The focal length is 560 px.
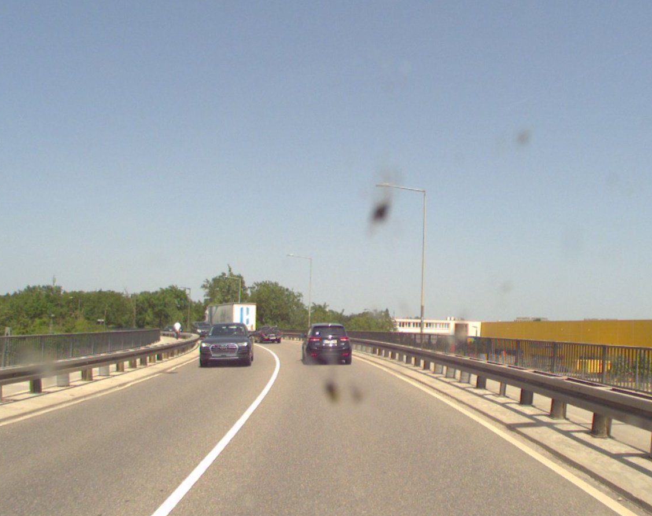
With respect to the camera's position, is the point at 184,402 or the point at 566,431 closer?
the point at 566,431

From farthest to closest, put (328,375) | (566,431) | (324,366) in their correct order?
1. (324,366)
2. (328,375)
3. (566,431)

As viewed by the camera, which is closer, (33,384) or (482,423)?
(482,423)

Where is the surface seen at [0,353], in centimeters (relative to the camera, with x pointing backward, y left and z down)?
(-1555, 889, 262)

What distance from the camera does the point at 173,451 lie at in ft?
22.3

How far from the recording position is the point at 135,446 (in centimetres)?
717

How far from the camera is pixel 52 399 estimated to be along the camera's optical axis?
11.3 metres

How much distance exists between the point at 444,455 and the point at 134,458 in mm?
3647

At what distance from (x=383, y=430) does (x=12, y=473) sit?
464 centimetres

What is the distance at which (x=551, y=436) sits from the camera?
677 cm

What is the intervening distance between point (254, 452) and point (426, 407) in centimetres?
427

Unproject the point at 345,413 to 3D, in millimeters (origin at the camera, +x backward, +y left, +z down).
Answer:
(-9492, -349, 2651)

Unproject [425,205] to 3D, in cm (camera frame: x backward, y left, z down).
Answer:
(-2996, -533, -271)

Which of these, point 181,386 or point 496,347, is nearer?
point 181,386

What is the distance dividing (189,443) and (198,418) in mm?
2168

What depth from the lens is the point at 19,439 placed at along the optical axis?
309 inches

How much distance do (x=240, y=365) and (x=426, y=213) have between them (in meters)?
13.6

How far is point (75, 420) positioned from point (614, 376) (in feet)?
34.8

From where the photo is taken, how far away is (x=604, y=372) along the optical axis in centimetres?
1197

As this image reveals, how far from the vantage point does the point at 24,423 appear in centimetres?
898

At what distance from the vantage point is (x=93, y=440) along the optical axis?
7561 millimetres

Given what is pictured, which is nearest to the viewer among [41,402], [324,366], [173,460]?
[173,460]

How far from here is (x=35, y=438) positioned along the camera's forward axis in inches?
312
